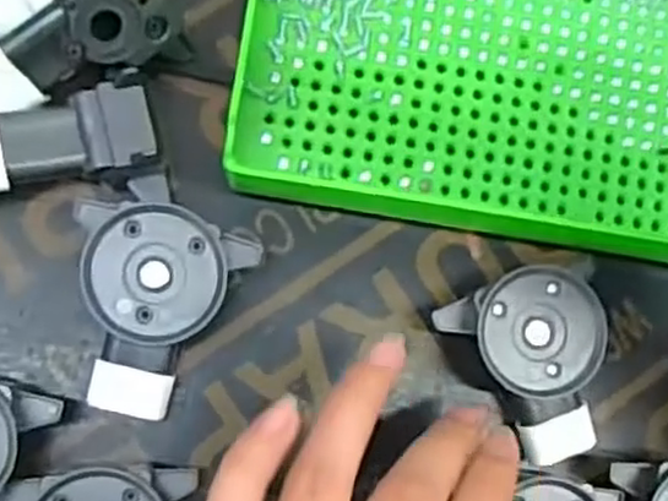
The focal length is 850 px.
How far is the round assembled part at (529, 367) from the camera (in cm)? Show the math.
Opposite edges: (479, 289), (592, 451)
True size ≈ 6.7 cm
Size in the image = √((592 − 479)² + (451 − 289)²) = 198 px
Distance from the camera = focal length × true size ÷ size in the image = 850 × 6.7 ÷ 198 = 28.8 cm
